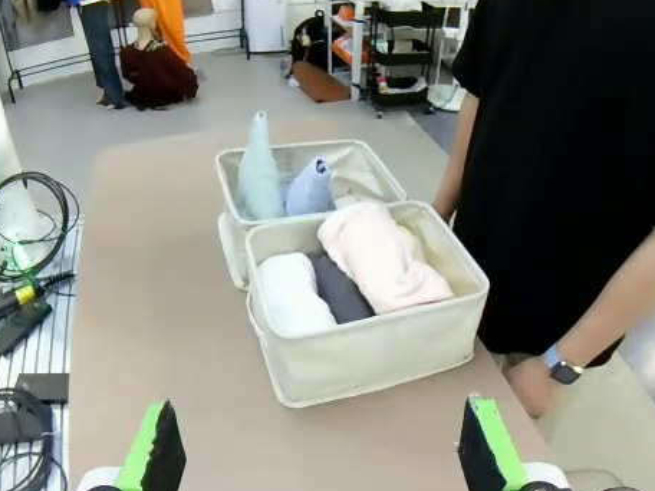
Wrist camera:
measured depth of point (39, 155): 297.8 cm
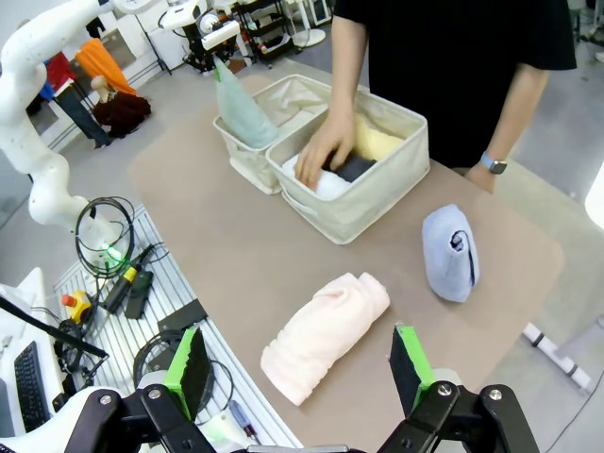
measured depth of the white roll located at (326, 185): 65.7 cm
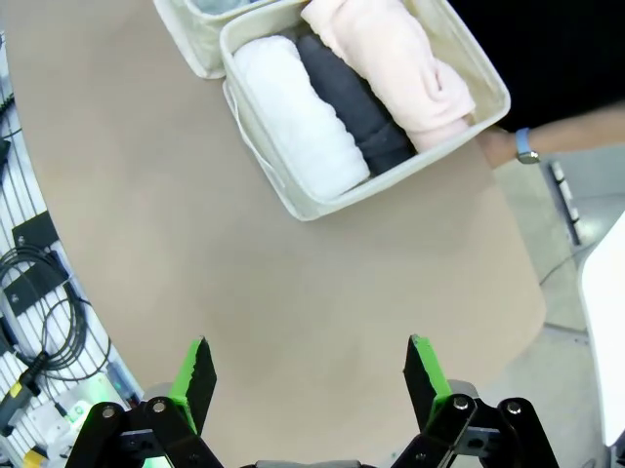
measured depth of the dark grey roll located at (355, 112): 38.1 cm
